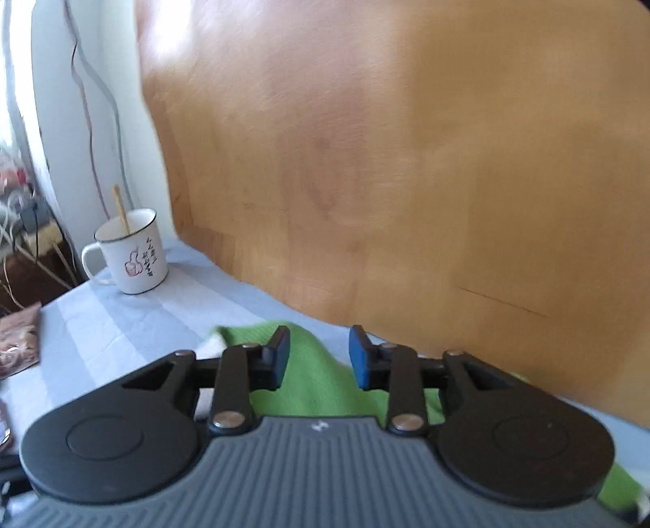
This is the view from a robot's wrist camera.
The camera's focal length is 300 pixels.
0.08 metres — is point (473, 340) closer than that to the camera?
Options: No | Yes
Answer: No
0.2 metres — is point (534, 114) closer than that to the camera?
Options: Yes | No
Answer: Yes
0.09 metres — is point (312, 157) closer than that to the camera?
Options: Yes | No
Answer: No
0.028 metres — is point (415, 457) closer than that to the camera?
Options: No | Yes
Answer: No
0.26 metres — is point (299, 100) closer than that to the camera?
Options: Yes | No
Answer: Yes
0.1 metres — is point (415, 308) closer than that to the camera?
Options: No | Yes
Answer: No
